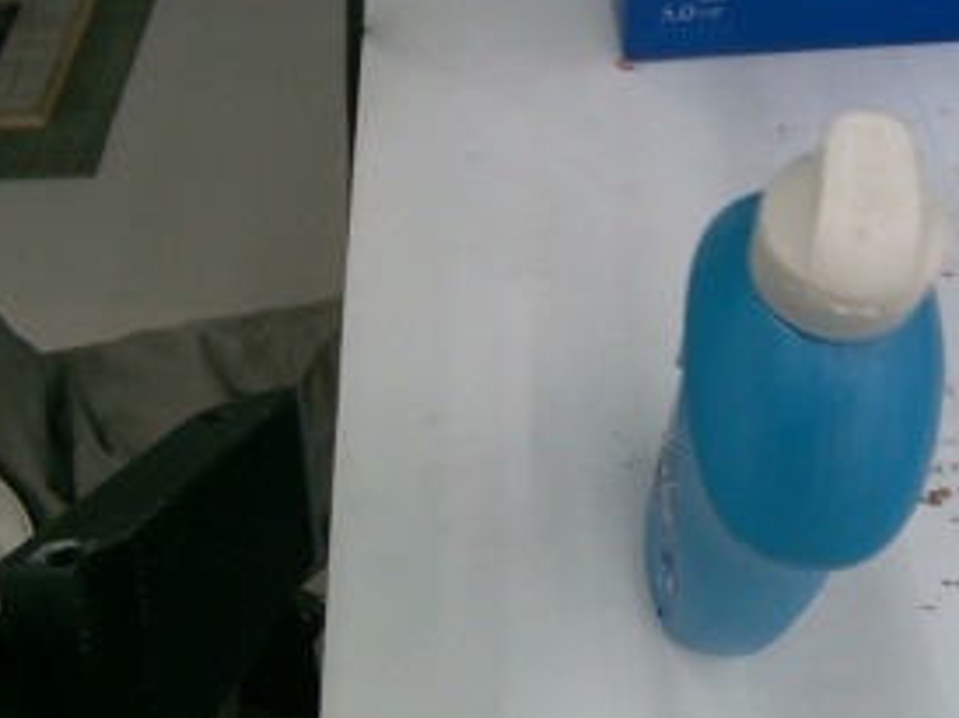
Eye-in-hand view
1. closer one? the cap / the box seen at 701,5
cap
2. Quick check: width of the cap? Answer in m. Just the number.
0.032
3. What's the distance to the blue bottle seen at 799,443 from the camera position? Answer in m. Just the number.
0.138
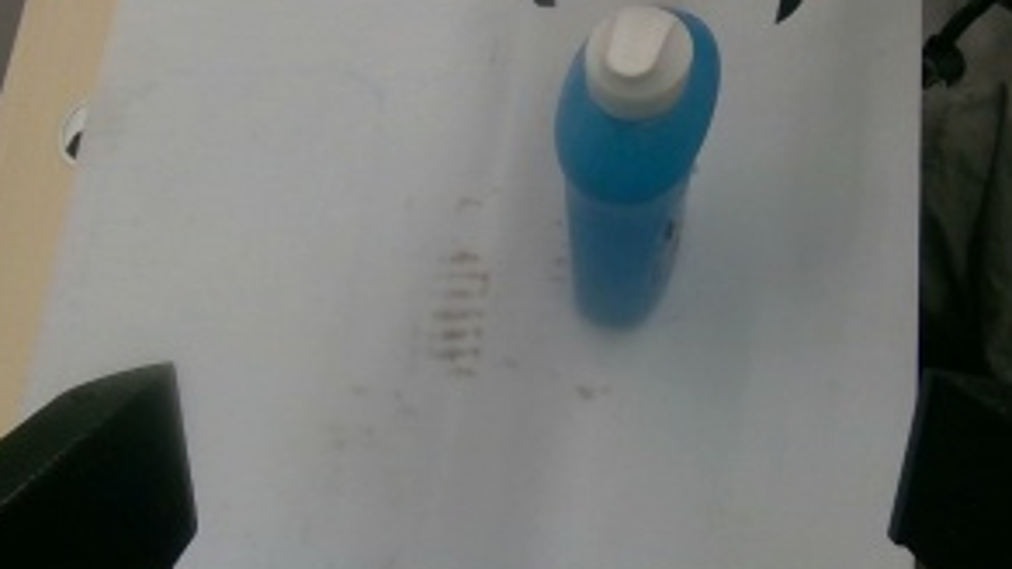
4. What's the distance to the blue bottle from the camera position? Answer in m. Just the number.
0.233
